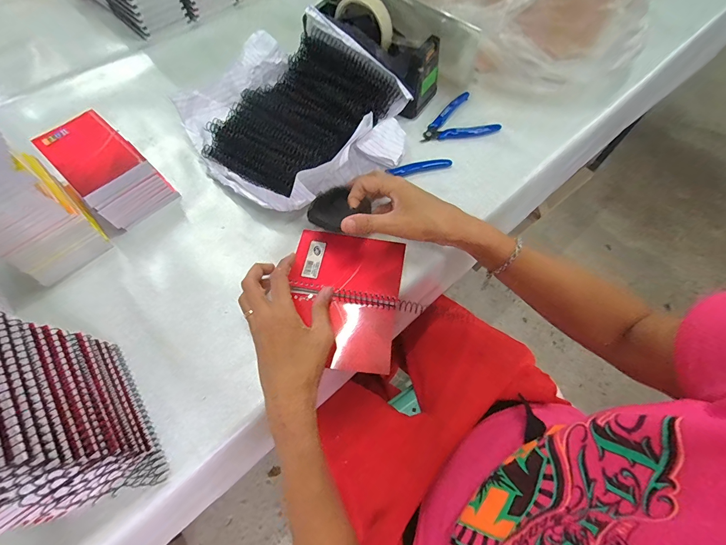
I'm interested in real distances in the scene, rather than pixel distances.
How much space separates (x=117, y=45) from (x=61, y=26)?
0.121m

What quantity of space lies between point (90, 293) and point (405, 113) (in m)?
0.478

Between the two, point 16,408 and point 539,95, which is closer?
point 16,408

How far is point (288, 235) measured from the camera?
436mm

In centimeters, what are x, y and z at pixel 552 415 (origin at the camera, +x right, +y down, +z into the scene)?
(24.0, 18.1, 43.7)

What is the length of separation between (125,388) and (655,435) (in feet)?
1.478

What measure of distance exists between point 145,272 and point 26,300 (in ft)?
0.427

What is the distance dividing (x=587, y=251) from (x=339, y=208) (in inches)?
46.50

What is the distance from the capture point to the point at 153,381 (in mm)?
357

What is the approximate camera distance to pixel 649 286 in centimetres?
117.8

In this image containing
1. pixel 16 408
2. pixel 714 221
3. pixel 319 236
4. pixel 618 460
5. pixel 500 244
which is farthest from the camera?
pixel 714 221

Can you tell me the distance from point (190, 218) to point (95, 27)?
0.476m

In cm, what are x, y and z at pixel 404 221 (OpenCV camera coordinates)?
(4.3, -5.3, 35.3)

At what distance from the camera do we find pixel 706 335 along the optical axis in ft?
0.884

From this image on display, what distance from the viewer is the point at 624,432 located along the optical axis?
25.1 centimetres

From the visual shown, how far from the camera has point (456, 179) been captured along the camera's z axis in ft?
1.553

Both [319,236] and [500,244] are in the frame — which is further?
[319,236]

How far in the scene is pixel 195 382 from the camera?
35.7cm

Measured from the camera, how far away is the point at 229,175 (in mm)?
450

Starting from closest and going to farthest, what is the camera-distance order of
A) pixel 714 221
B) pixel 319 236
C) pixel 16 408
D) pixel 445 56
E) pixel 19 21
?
pixel 16 408, pixel 319 236, pixel 445 56, pixel 19 21, pixel 714 221

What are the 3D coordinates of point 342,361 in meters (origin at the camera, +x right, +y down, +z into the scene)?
(-0.022, 0.093, 0.363)

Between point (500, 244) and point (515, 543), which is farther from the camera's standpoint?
point (500, 244)

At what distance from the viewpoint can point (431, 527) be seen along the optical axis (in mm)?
393
